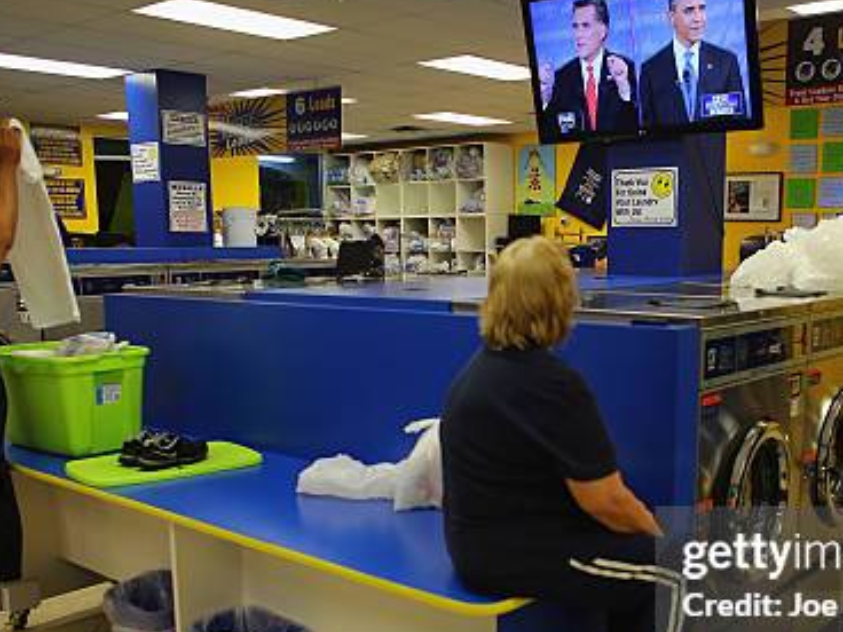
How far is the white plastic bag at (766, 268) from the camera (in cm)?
381.1
